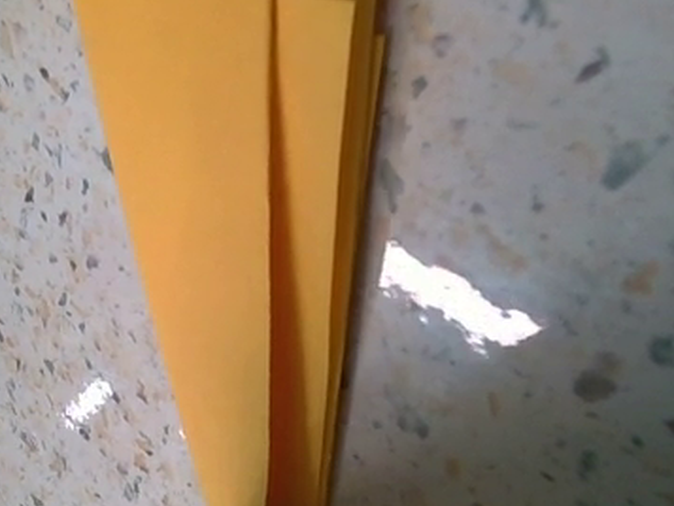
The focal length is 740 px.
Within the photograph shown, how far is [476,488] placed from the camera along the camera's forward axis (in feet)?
0.224

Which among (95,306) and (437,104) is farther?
(95,306)

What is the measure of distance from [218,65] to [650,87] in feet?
0.124

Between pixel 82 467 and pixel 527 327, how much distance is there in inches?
3.32

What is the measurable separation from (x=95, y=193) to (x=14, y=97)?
2.2cm

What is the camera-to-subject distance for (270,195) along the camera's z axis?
7.1 centimetres

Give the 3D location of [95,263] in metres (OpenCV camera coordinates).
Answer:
(-0.034, 0.001, 0.100)

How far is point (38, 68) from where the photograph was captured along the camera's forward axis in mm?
99

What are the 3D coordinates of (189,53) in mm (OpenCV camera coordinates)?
(-15, -20, 74)

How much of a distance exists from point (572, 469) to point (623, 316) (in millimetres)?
14

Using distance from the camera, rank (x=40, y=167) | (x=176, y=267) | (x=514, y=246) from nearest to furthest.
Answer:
(x=514, y=246) < (x=176, y=267) < (x=40, y=167)

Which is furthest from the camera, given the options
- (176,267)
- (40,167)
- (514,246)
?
(40,167)

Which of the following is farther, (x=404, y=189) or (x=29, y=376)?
(x=29, y=376)

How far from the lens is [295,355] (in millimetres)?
75

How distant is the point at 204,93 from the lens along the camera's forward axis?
74 millimetres

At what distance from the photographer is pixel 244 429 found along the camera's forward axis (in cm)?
8.2

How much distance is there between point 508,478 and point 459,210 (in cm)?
2.4

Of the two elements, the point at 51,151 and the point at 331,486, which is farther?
the point at 51,151

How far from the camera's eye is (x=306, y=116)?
0.067 metres

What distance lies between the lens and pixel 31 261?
112 millimetres

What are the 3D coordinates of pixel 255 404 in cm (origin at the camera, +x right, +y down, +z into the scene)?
(-0.9, 1.7, 8.0)

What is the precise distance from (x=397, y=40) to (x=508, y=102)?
0.037ft

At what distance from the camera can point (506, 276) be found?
2.46 inches
